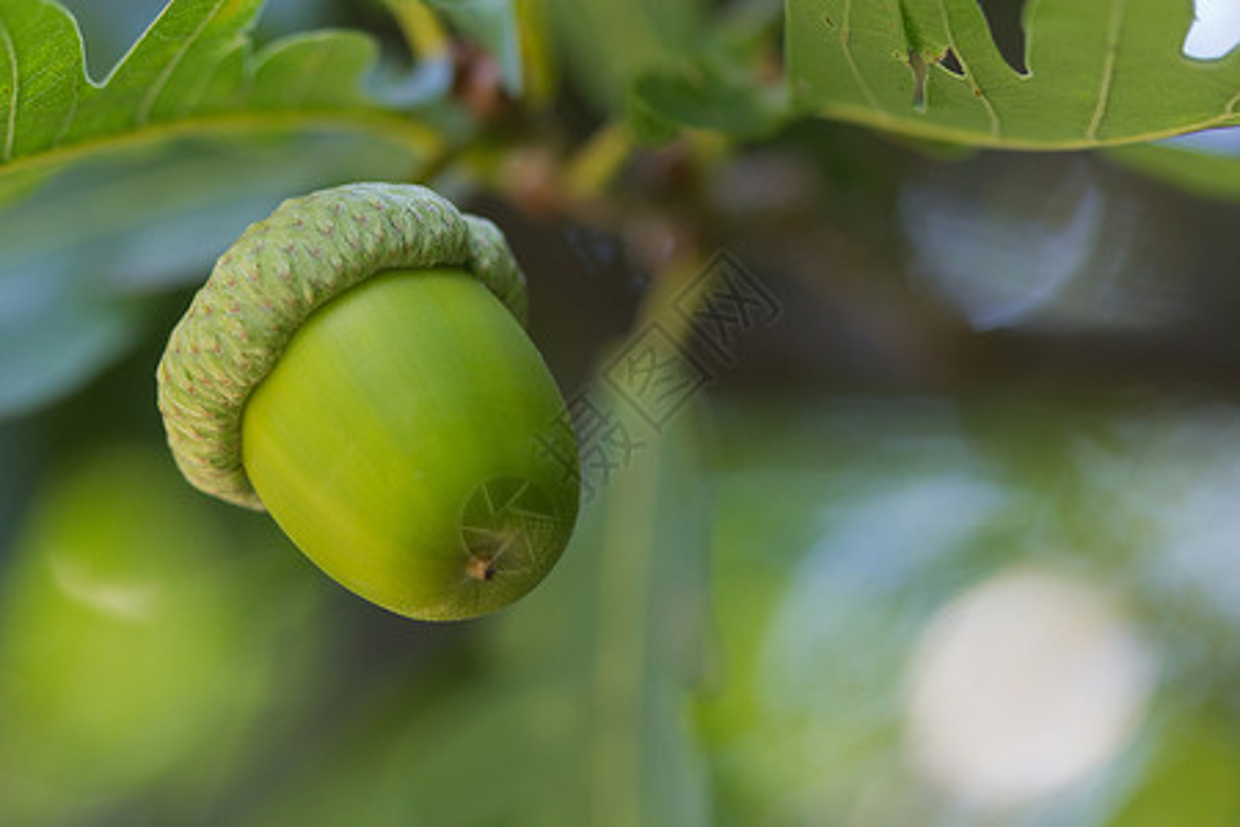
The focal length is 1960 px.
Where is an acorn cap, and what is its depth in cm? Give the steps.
Location: (296, 290)
Endpoints: (161, 412), (445, 199)
Size in pixels = sqrt((445 - 161)^2 + (412 - 199)^2) = 355 px
Actual size: about 1.9 cm
Depth = focal length * actual size / size in pixels = 1960 * 1.9 / 355 = 10.5 cm
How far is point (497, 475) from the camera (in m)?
0.099
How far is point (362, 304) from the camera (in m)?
0.104
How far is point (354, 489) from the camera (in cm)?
9.9
